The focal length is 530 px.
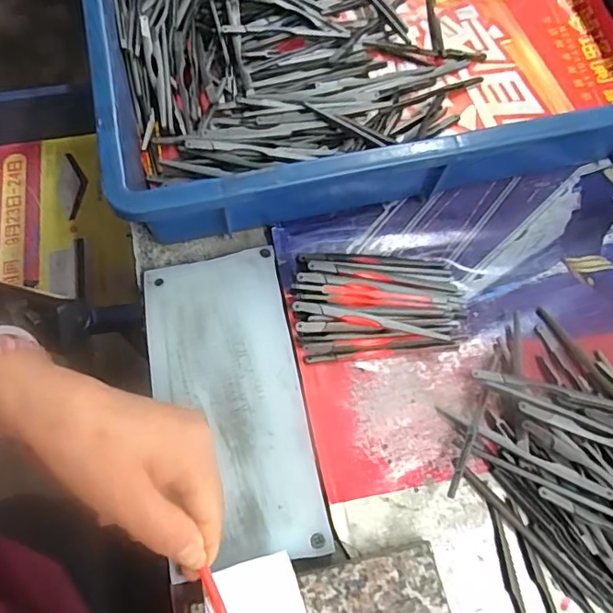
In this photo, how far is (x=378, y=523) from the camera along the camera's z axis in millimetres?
315

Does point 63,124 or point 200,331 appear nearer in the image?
point 200,331

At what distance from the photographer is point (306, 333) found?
0.346 m

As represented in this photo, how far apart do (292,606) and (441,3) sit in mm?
484

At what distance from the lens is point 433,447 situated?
0.334 metres

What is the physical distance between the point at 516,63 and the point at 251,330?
1.057 feet

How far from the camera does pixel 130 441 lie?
245 mm

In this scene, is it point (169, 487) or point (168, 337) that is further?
point (168, 337)

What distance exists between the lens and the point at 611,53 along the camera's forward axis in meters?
0.454

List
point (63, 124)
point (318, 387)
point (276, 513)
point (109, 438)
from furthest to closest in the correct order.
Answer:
point (63, 124) > point (318, 387) > point (276, 513) > point (109, 438)

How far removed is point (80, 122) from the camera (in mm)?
600

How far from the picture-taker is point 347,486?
1.053 ft

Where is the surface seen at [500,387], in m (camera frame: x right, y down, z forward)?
(0.119, 0.050, 0.334)

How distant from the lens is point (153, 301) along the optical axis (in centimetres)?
35.2

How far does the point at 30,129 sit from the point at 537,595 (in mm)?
654

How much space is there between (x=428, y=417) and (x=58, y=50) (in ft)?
4.671

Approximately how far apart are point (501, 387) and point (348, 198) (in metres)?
0.168

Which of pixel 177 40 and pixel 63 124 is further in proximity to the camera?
pixel 63 124

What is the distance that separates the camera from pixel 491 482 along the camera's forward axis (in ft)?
1.075

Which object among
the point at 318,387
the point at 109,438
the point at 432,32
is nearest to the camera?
the point at 109,438

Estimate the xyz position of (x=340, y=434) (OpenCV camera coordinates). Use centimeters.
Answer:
(2.0, 8.1, 33.3)

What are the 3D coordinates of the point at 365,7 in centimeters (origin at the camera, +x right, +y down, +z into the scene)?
(5.0, -25.6, 45.4)

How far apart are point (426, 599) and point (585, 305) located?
222 millimetres
